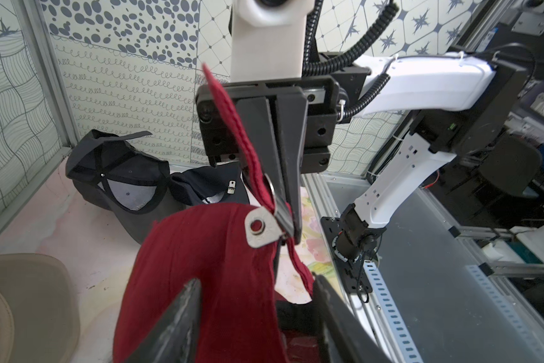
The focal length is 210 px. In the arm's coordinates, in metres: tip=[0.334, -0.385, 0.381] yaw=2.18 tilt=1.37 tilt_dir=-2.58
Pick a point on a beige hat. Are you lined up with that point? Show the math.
Beige hat: at (5, 296)
Where the gripper would land if it went straight down: (257, 289)
Offset right in the picture ≈ -0.298 m
Offset up in the picture ≈ 0.087 m (measured in the arm's xy plane; from this camera angle, the point appears below the landing spot)
Picture right, in the arm's axes = (cos(yaw), sin(yaw)) = (cos(2.18), sin(2.18)) = (-0.572, 0.820)
Picture up, in the arm's axes = (-sin(yaw), cos(yaw)) = (-0.820, -0.572)
Move = offset right * picture right + offset up * picture up = -0.298 * (-0.572, 0.820) + 0.087 * (-0.820, -0.572) = (0.099, -0.294) m
Target = tip + move = (0.334, -0.385) + (0.099, -0.294) = (0.433, -0.679) m
Distance to move = sqrt(0.099^2 + (-0.294)^2) = 0.310 m
Lined up (within 0.02 m)? 0.310 >= 0.02, so no
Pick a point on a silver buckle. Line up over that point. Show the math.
Silver buckle: at (261, 228)
Where the gripper would land if it went straight down: (257, 289)
Offset right in the picture ≈ -0.003 m
Offset up in the picture ≈ 0.015 m
Picture right, in the arm's axes = (cos(yaw), sin(yaw)) = (cos(2.18), sin(2.18)) = (-0.572, 0.820)
Picture up, in the arm's axes = (-sin(yaw), cos(yaw)) = (-0.820, -0.572)
Move = offset right * picture right + offset up * picture up = -0.003 * (-0.572, 0.820) + 0.015 * (-0.820, -0.572) = (-0.011, -0.011) m
Target = tip + move = (0.334, -0.385) + (-0.011, -0.011) = (0.323, -0.396) m
Distance to move = sqrt((-0.011)^2 + (-0.011)^2) = 0.016 m
Lined up already (within 0.02 m)? 0.016 < 0.02, so yes
